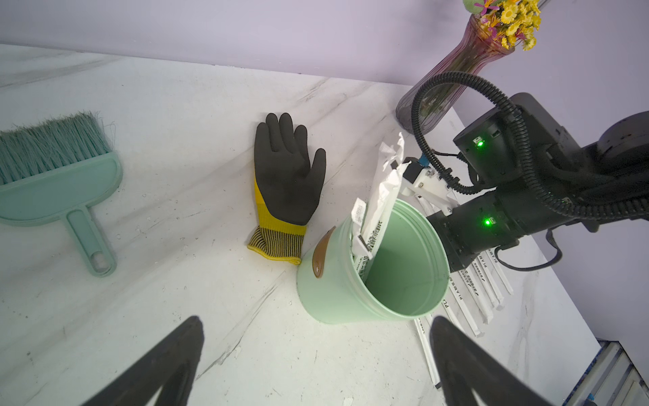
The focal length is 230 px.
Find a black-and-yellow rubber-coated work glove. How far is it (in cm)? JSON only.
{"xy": [289, 182], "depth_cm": 35.5}
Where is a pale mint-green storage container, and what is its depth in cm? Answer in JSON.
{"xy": [402, 268], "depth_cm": 25.8}
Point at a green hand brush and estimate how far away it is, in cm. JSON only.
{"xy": [59, 165], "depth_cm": 26.1}
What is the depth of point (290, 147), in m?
0.380
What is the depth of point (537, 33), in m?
0.553
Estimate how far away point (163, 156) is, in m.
0.316
